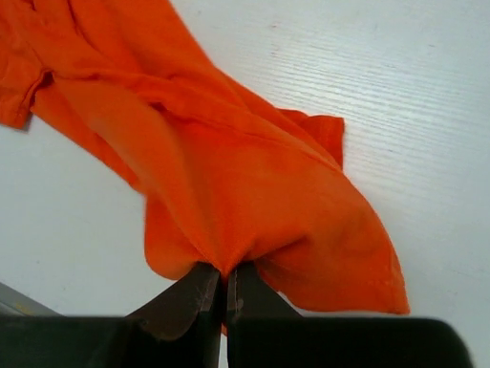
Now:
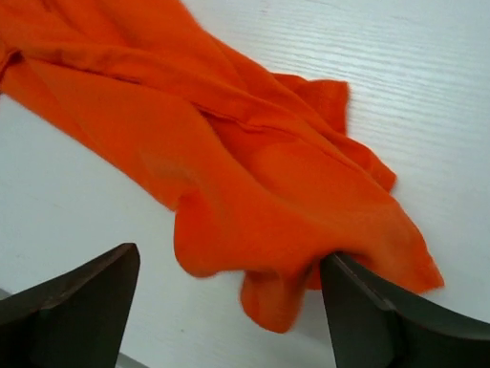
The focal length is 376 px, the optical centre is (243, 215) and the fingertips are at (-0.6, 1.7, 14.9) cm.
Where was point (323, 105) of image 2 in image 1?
[322, 137]
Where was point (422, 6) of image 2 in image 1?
[409, 57]
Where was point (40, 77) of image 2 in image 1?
[68, 100]
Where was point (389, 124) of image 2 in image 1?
[380, 156]
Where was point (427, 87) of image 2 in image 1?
[412, 126]
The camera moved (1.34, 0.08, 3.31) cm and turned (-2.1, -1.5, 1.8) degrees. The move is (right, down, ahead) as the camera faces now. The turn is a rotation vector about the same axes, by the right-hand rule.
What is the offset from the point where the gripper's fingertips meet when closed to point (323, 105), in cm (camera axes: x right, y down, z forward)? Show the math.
In image 1: (322, 137)
Lens distortion: small
Corrected for the turn = (322, 137) rotated by (2.1, 1.5, -1.8) degrees = (330, 119)
Parallax in y = 119 − 105 = 14 px
Pixels from centre = 119 − 215 = -96 px
Depth = (focal length × move down − pixels from centre × move ahead) / parallax = (376 × 0.08 − (-96) × 3.31) / 14 = (30.08 − (-317.76)) / 14 = 347.84 / 14 = 24.8 cm
Right of the camera = (x − centre x) × depth / focal length = (323 − 243) × 24.8 / 376 = 5.3 cm
Down from the camera = (y − centre y) × depth / focal length = (105 − 215) × 24.8 / 376 = -7.3 cm
From the fingertips = (right, down, depth) − fingertips = (5.3, -7.3, 24.8) − (-0.6, 1.7, 14.9) = (5.9, -9.0, 9.9) cm
Between the fingers? no
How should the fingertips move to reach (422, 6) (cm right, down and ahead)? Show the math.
In image 1: (409, 57)
Lens distortion: small
Corrected for the turn = (409, 57) rotated by (2.1, 1.5, -1.8) degrees = (418, 33)
Parallax in y = 33 − 6 = 27 px
Pixels from centre = 33 − 215 = -182 px
Depth = (focal length × move down − pixels from centre × move ahead) / parallax = (376 × 0.08 − (-182) × 3.31) / 27 = (30.08 − (-602.42)) / 27 = 632.5 / 27 = 23.4 cm
Right of the camera ≈ 11.3 cm
Down from the camera ≈ -13.2 cm
From the fingertips = (right, down, depth) − fingertips = (11.3, -13.2, 23.4) − (-0.6, 1.7, 14.9) = (11.9, -14.9, 8.5) cm
Between the fingers? no
